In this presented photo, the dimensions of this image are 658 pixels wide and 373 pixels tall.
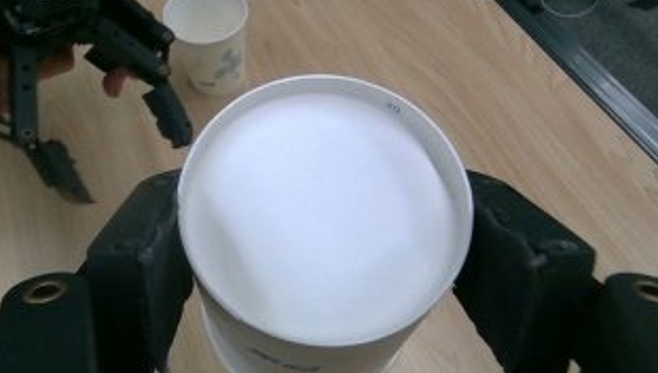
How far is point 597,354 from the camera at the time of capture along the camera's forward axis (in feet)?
0.237

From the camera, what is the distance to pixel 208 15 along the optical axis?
411 millimetres

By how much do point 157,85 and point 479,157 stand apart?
280mm

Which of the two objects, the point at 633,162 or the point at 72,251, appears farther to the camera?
the point at 633,162

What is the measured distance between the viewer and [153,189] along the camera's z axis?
0.283ft

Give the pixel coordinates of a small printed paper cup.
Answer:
(210, 37)

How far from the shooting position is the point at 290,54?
0.464 m

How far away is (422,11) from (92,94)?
35.3 centimetres

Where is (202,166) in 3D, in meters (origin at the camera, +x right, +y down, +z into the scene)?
(-0.026, -0.004, 0.090)

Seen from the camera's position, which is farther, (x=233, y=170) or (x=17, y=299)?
(x=233, y=170)

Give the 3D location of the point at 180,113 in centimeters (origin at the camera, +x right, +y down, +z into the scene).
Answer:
(-9.5, -4.7, 28.4)

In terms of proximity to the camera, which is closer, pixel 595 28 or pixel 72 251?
pixel 72 251

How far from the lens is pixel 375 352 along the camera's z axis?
0.270ft

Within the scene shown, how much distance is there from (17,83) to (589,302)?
0.250 metres

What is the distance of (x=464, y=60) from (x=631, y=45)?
1167 millimetres

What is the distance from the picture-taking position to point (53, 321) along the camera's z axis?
58 millimetres

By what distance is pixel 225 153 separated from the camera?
0.092m

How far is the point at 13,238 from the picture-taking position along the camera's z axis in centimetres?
35.2
